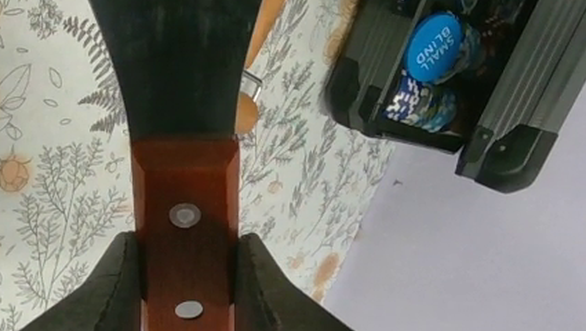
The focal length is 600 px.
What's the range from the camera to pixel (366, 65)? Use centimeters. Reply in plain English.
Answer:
Approximately 45.9 cm.
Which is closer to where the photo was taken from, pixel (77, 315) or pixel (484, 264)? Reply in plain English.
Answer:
Pixel (77, 315), by the look of it.
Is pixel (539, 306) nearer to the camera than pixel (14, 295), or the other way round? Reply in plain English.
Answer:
I'd say pixel (14, 295).
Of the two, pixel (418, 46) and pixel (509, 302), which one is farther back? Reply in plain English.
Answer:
Pixel (509, 302) is the farther one.
